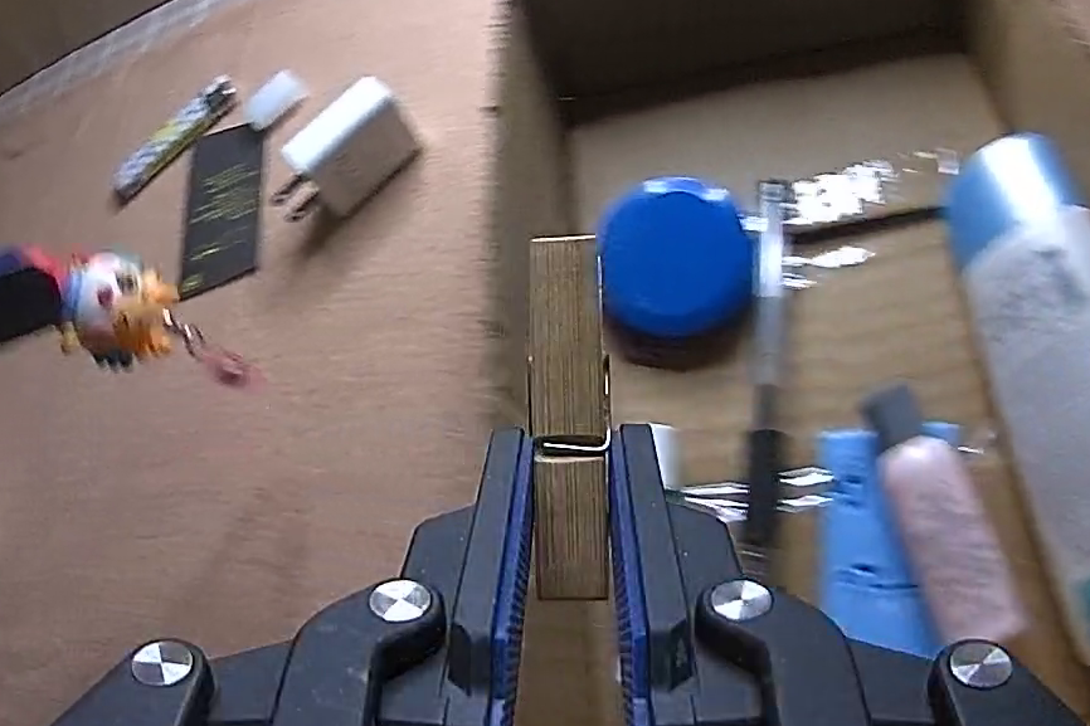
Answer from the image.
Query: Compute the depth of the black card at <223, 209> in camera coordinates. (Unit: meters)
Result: Its depth is about 0.340 m.
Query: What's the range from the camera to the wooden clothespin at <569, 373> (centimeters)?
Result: Maybe 12.3 cm.
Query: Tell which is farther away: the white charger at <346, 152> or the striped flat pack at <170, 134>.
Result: The striped flat pack lies farther out.
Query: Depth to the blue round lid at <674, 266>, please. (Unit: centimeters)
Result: Its depth is about 22.9 cm.
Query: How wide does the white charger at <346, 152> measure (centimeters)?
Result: About 3.9 cm.
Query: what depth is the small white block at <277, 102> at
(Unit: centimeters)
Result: The depth is 35.5 cm.
